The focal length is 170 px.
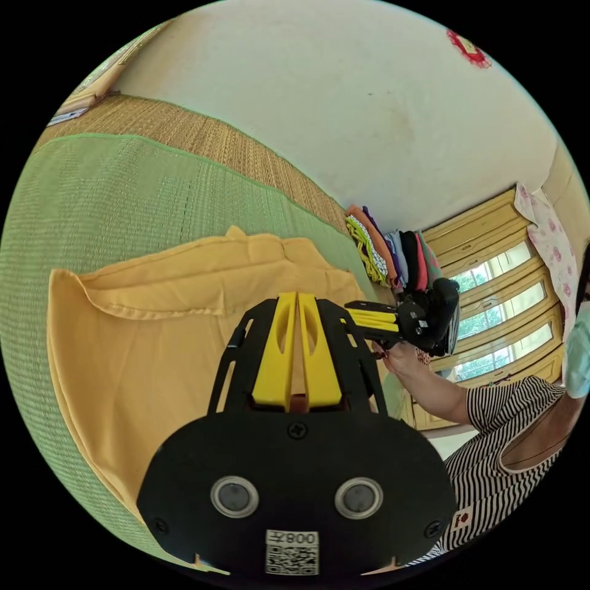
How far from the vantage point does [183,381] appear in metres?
0.146

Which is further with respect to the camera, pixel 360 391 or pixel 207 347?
pixel 207 347

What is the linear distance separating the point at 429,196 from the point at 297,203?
1.076 m

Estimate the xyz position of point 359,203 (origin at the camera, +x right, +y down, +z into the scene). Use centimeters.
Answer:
(37.3, -57.8, 91.4)

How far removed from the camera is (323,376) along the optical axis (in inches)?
2.76

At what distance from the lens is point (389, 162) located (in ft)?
2.020

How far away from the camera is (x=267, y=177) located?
1.377 ft

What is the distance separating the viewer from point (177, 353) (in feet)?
0.508

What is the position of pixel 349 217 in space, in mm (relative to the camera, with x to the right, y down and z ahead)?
(280, -448, 859)

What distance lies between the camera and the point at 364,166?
0.643 meters

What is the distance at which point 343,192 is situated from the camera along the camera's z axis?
806 millimetres

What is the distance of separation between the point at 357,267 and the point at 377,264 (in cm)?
13.0

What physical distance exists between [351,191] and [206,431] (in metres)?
1.040

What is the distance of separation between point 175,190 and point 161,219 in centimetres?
7.0

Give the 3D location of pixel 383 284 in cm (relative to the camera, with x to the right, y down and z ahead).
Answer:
(47.1, -8.4, 88.2)

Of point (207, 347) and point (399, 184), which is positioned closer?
point (207, 347)

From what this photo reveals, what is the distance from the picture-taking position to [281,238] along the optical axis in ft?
1.228

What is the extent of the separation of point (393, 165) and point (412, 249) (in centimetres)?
60.3

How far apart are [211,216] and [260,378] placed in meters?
0.284

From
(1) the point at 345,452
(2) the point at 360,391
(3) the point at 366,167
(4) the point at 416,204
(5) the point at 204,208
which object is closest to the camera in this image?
(1) the point at 345,452

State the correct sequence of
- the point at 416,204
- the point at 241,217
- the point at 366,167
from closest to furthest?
1. the point at 241,217
2. the point at 366,167
3. the point at 416,204

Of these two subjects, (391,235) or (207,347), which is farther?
(391,235)

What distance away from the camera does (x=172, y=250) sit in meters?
0.175
